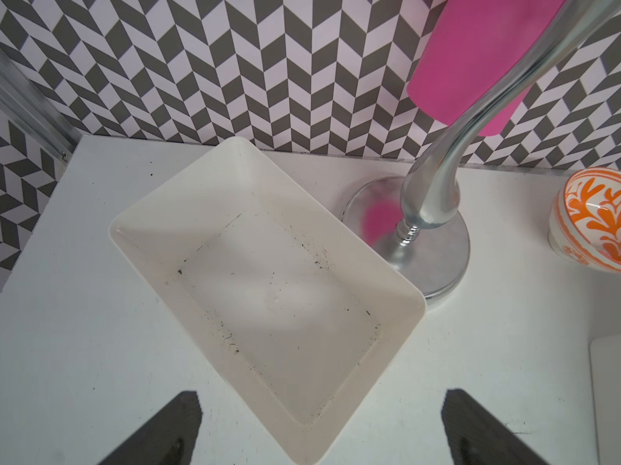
<question>The white box located at (298, 312) is to the right of the end effector, true? Return a boolean.</question>
<answer>False</answer>
<question>Compute the distance along the gripper's forward axis from the finger tips to the white box located at (298, 312). (in millimeters) A rough figure will do.</question>
<answer>157</answer>
